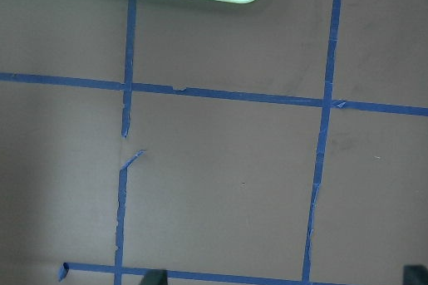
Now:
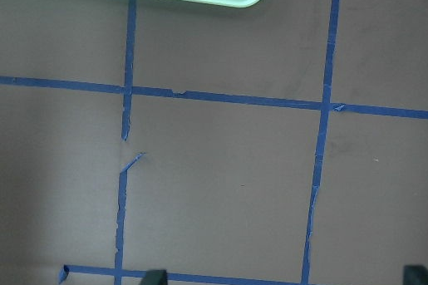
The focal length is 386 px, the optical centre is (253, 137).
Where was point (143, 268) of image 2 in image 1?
[143, 266]
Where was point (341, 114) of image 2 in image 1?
[342, 111]
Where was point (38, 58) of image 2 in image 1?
[37, 54]
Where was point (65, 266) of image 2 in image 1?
[65, 263]
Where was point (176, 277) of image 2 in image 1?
[176, 275]
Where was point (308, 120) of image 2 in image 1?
[309, 118]
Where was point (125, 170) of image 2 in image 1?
[125, 167]
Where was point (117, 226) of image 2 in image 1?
[117, 223]
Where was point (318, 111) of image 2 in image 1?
[319, 108]
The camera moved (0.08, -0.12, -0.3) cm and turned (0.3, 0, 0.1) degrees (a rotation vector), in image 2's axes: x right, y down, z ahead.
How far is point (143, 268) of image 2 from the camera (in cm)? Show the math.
In image 1: (143, 266)
Lens distortion: small
Without the rotation = (143, 266) rotated by (-0.3, 0, -0.1) degrees = (143, 268)
Shift in x = 143 - 143 = 0 px, too small to triangulate
Depth by eye ~ 50.0 cm
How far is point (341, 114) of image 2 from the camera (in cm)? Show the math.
In image 1: (342, 111)
Lens distortion: small
Without the rotation = (342, 111) rotated by (-0.3, 0, -0.1) degrees = (342, 113)
Shift in x = 342 - 341 = 1 px, too small to triangulate
Depth by eye ~ 47.5 cm
